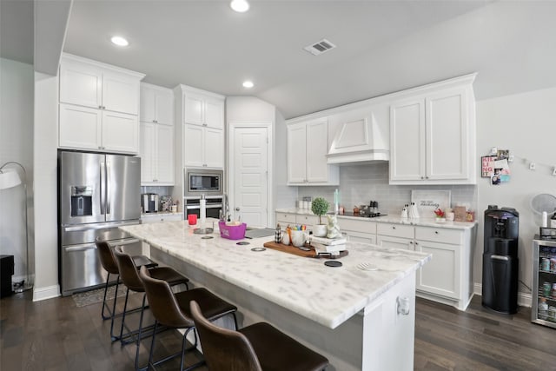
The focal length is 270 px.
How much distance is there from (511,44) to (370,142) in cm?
170

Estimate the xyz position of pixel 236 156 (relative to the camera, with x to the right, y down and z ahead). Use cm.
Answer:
(-75, -52, 487)

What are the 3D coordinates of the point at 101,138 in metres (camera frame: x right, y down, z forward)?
(-2.42, -0.64, 3.68)

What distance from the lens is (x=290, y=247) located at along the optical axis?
5.81 feet

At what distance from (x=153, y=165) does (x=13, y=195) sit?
1766 mm

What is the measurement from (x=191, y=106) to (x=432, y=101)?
11.7ft

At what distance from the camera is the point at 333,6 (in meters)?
2.48

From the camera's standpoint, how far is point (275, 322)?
59.8 inches

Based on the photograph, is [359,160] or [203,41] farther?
[359,160]

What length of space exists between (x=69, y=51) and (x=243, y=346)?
414 cm

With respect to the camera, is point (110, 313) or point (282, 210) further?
point (282, 210)

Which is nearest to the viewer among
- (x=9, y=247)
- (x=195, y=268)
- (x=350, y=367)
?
(x=350, y=367)

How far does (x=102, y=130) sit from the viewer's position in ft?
12.1

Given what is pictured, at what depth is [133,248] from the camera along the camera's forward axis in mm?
3812

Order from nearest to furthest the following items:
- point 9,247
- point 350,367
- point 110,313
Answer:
point 350,367 → point 110,313 → point 9,247

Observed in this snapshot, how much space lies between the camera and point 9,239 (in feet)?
11.8

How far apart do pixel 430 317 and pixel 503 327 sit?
0.61 m

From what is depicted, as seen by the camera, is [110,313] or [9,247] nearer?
[110,313]

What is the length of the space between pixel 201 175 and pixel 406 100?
3.31 metres

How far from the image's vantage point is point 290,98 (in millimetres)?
4617

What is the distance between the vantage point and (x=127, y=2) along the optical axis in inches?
96.0

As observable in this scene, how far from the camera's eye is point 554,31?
2453 millimetres

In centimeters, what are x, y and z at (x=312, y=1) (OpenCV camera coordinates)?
(31, -167, 243)
